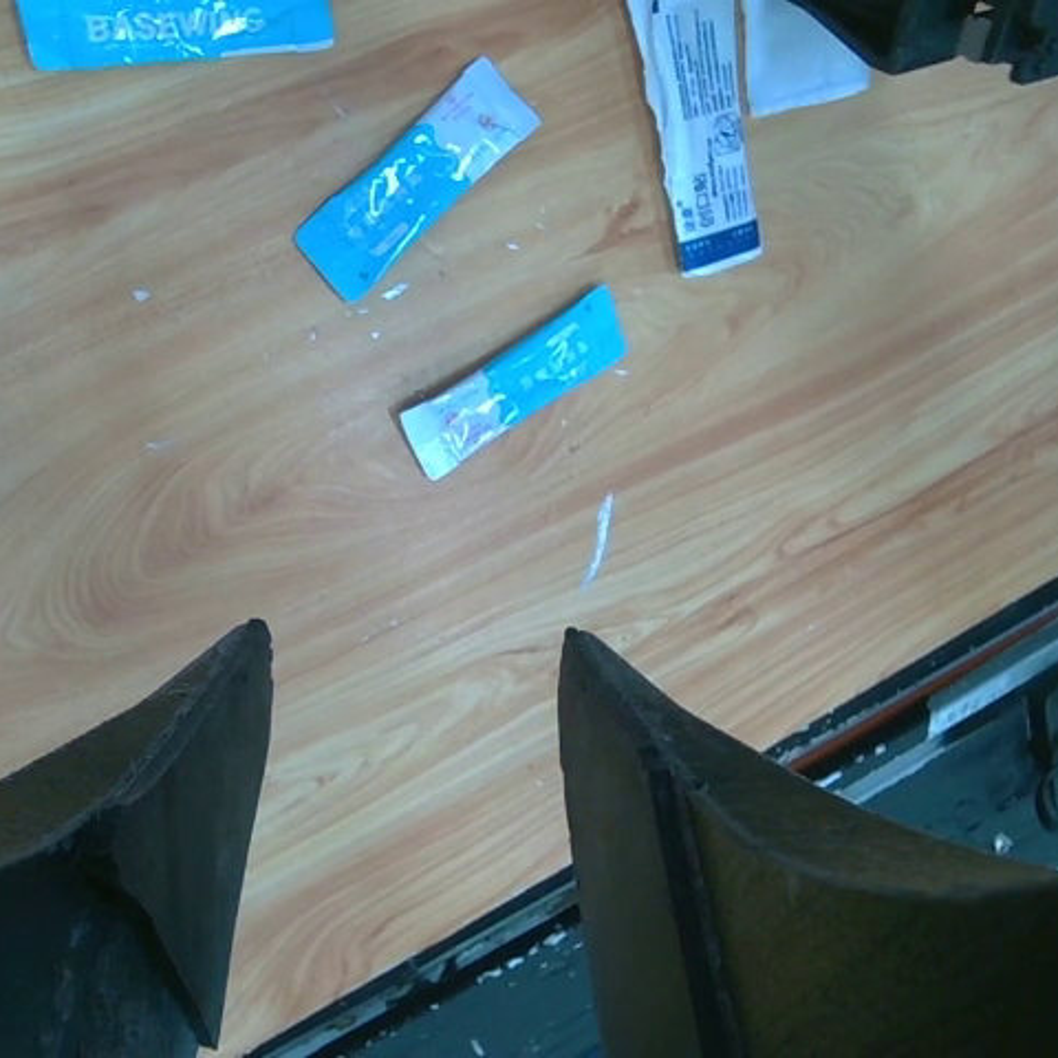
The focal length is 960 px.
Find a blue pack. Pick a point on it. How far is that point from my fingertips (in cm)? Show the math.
Where the fingertips would meet: at (412, 650), depth ~ 14.9 cm
Blue pack: at (353, 236), depth ~ 26.2 cm
Forward = object depth - fingertip depth = 26.2 - 14.9 = 11.3 cm
Right of the fingertips ~ -1.7 cm
Down from the fingertips ~ -10.0 cm
Total distance = sqrt(forward**2 + right**2 + down**2) = sqrt(11.3**2 + (-1.7)**2 + (-10.0)**2) = 15.2 cm
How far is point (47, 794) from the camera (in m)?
0.08
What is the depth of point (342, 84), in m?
0.25
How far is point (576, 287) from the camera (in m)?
0.29
